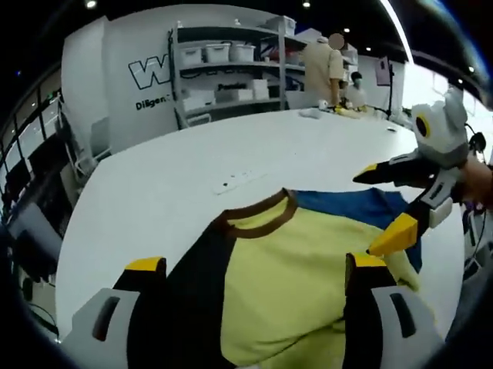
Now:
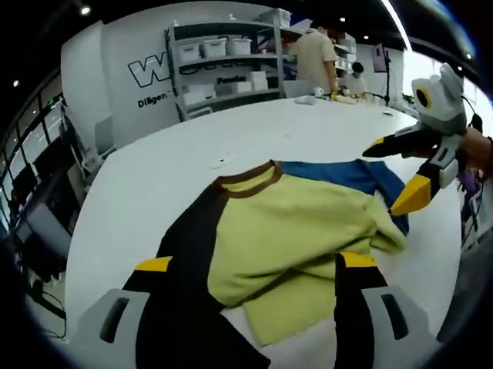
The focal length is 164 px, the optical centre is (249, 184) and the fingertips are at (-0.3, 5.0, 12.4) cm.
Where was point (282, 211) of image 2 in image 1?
[298, 257]
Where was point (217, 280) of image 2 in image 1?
[230, 343]
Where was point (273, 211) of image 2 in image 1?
[289, 257]
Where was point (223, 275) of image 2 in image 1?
[237, 338]
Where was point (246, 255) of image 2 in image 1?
[261, 314]
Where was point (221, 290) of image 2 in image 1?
[235, 354]
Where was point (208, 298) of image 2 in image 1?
[220, 357]
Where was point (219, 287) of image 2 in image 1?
[233, 350]
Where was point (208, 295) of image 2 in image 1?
[219, 355]
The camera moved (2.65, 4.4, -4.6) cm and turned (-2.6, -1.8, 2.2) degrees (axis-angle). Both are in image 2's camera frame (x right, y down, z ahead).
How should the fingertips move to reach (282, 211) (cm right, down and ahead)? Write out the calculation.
Same point in image 1: (298, 257)
Lens distortion: too large to triangulate
Estimated depth ≈ 22.6 cm
Right of the camera ≈ 4.6 cm
Down from the camera ≈ 3.9 cm
From the fingertips = (right, down, depth) - fingertips = (4.6, 3.9, 22.6) - (-0.3, 5.0, 12.4) = (4.9, -1.1, 10.2) cm
If I closed now, would that point be between the fingertips? no
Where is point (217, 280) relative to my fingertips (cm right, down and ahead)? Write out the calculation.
Same point in image 1: (230, 343)
Lens distortion: too large to triangulate
Estimated depth ≈ 15.1 cm
Right of the camera ≈ -3.4 cm
Down from the camera ≈ 10.3 cm
From the fingertips = (right, down, depth) - fingertips = (-3.4, 10.3, 15.1) - (-0.3, 5.0, 12.4) = (-3.1, 5.3, 2.7) cm
If I closed now, would that point be between the fingertips? no
